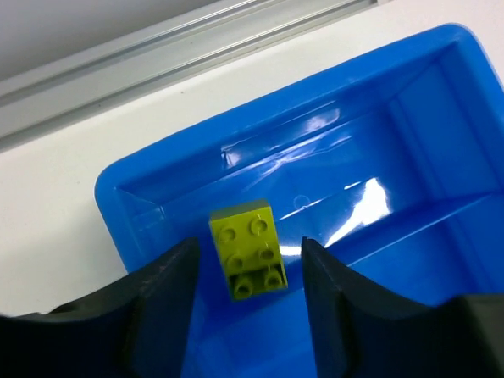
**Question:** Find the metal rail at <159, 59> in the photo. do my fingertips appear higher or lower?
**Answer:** The fingertips are lower in the photo.

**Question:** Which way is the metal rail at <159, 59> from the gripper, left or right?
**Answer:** Left!

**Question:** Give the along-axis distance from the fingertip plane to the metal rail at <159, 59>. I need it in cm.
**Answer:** Still 15.1 centimetres.

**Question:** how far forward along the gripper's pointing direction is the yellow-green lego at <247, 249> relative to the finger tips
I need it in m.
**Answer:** About 0.010 metres, forward only.

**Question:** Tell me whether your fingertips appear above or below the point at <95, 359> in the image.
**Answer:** In the image, the fingertips are above the point at <95, 359>.

